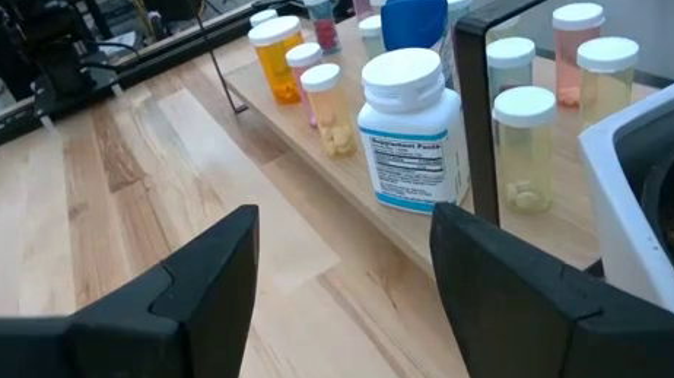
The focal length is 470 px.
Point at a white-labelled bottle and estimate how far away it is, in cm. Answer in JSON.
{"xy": [409, 129], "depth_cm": 23.1}
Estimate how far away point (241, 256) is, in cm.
8.6
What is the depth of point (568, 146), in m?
0.273
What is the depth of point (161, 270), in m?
0.072
